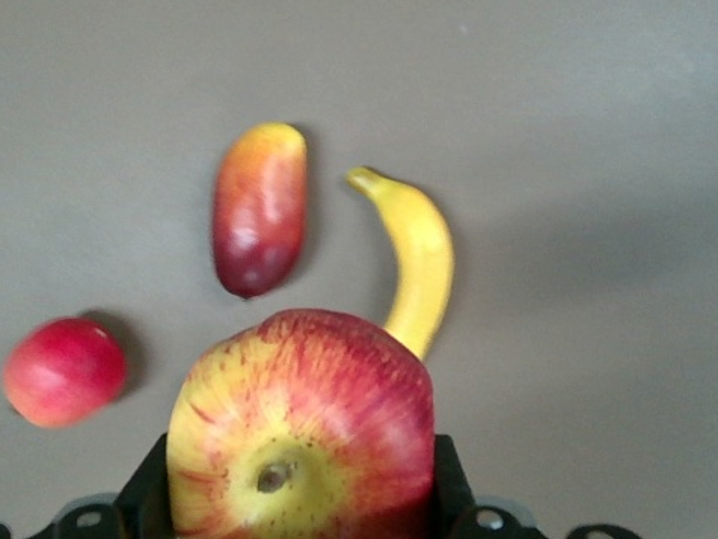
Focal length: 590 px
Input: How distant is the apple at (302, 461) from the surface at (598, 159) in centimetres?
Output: Estimated: 36.5 cm.
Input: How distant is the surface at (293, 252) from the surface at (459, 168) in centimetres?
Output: Estimated: 13.5 cm.
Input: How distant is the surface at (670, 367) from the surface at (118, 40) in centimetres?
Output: Estimated: 47.3 cm.
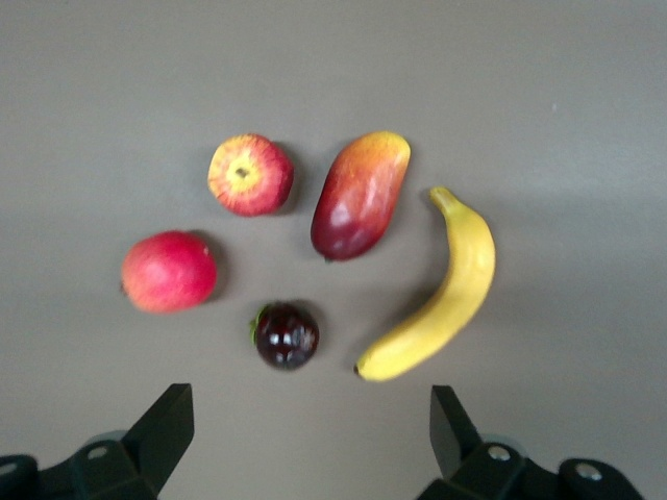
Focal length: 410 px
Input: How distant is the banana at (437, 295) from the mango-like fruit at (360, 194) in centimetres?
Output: Estimated: 12.0 cm.
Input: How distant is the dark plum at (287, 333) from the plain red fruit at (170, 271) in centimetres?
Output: Estimated: 11.3 cm.
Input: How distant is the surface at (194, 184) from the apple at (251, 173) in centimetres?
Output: Estimated: 9.7 cm.
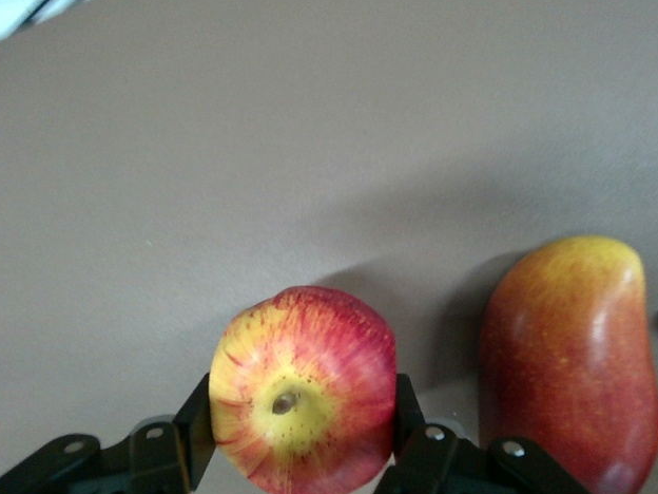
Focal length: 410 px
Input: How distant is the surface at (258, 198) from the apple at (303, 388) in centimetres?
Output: Estimated: 11.8 cm.
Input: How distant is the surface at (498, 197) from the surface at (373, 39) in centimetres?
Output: Estimated: 10.3 cm.
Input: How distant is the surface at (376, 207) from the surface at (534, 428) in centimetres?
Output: Estimated: 11.7 cm.
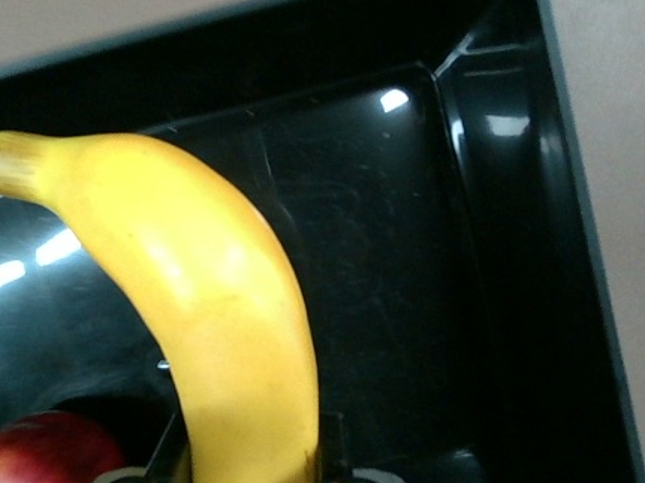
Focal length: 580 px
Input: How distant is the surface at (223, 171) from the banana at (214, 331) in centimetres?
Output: Estimated: 14.4 cm.
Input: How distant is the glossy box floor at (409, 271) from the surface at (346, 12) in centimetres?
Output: Estimated: 12.7 cm.
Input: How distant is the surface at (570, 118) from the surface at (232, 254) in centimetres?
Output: Estimated: 10.8 cm.
